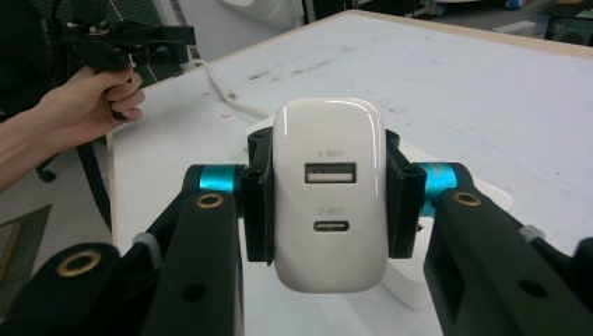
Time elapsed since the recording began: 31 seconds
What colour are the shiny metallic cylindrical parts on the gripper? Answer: They are bright blue.
how far between the spot at pixel x=351, y=230 and the white USB charger seen at x=329, y=196
Tell me briefly. Answer: roughly 1.2cm
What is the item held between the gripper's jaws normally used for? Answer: Charging USB devices
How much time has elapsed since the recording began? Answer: 31 seconds
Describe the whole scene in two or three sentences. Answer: A gripper with black jaws holds a glossy white block with two ports above a worn, light-coloured tabletop. Behind it, a white object with a cable rests on the table. At the left, a person's hand grips a black device.
